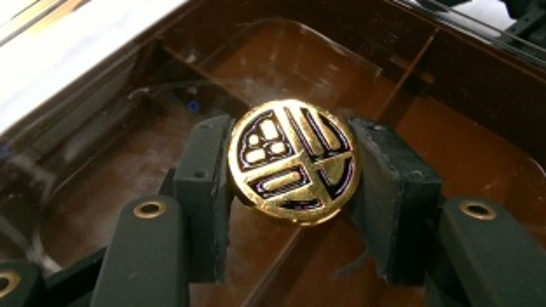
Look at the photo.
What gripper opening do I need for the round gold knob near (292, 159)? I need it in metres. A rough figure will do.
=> The true width of the round gold knob near (292, 159) is 0.03 metres.
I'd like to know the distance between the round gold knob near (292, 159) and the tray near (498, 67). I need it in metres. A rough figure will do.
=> The vector from the round gold knob near (292, 159) to the tray near (498, 67) has a length of 0.21 metres.
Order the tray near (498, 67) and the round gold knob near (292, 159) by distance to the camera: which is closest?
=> Of the tray near (498, 67) and the round gold knob near (292, 159), the lower depth value goes to the round gold knob.
